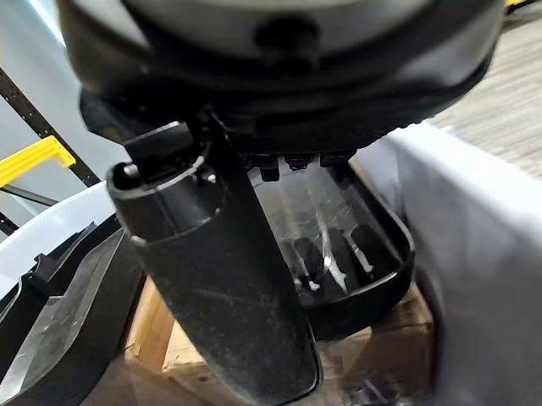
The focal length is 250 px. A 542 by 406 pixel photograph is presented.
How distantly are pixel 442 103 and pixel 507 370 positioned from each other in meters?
0.15

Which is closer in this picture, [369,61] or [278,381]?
[369,61]

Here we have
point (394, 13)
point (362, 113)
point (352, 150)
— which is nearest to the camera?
point (394, 13)

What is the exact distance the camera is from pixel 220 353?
0.07 meters

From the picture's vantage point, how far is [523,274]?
0.356 ft

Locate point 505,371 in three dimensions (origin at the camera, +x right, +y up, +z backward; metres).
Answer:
(0.123, -0.083, -0.131)

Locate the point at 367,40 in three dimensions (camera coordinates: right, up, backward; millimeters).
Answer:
(18, 32, -47)

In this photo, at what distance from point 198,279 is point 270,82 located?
1.81 inches

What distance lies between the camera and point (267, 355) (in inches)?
2.82

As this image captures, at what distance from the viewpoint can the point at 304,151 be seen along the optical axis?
84 millimetres

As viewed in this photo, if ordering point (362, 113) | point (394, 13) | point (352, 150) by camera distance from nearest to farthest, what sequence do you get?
1. point (394, 13)
2. point (362, 113)
3. point (352, 150)

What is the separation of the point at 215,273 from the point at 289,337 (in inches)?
1.19

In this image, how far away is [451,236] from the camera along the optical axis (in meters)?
0.15

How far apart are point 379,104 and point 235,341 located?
7.0cm

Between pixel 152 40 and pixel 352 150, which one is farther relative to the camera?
pixel 352 150

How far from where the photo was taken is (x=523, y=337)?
0.11 metres

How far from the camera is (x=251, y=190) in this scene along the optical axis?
0.07m

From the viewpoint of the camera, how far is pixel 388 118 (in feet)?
0.22

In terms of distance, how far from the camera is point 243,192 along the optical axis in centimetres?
6.1

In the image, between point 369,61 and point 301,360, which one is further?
point 301,360

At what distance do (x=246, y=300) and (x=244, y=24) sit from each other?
5.8cm

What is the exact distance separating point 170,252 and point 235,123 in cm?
3.5

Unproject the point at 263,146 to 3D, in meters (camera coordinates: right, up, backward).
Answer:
(-0.002, 0.020, -0.078)
